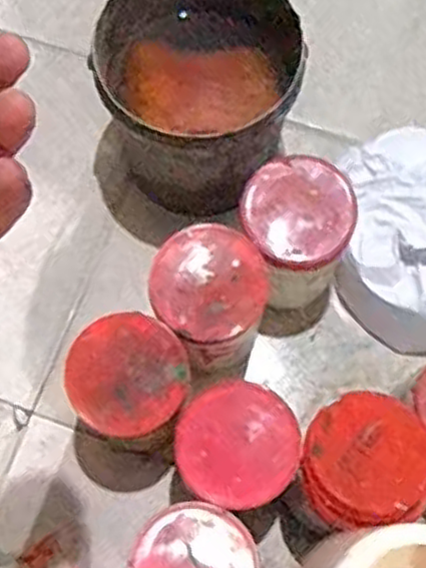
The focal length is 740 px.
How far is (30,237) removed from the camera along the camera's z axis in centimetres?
80.2

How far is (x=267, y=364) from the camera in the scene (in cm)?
75.0

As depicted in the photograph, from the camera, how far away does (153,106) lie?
2.386 feet

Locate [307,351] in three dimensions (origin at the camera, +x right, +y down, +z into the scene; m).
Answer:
(0.096, 0.069, 0.760)

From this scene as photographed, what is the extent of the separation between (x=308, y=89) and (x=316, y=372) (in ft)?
1.05

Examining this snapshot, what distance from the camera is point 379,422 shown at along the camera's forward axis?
0.58m

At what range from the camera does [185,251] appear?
0.62 metres

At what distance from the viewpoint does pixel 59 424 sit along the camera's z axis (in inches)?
28.95

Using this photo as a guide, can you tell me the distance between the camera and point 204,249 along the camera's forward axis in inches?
24.60

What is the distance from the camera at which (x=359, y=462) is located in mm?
572

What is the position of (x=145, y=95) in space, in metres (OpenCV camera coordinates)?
(-0.065, -0.182, 0.723)

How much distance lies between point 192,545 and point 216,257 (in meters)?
0.23

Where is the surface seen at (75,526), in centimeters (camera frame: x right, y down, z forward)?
(-13.1, 23.2, 70.3)

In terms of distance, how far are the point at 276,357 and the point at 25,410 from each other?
0.26 m

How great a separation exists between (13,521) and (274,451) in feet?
0.94

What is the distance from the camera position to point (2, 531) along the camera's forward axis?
0.70 meters

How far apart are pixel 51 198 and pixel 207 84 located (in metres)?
0.22

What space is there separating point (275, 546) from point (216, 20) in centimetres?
49.9
